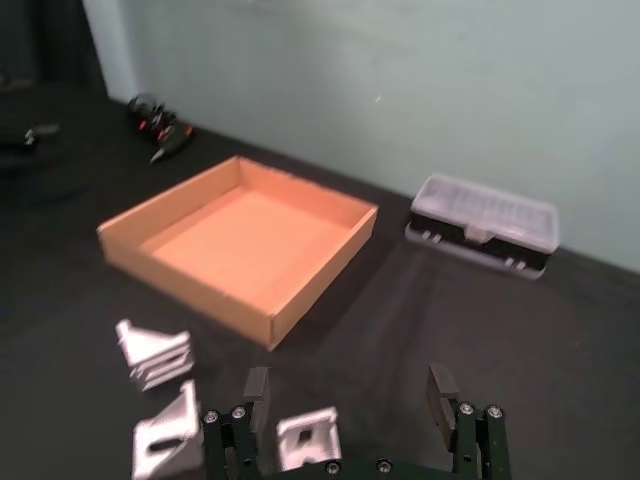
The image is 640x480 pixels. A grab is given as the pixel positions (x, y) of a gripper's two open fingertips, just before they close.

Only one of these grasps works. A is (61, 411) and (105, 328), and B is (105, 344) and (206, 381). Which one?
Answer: B

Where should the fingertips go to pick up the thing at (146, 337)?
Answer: [[106, 353], [204, 374]]

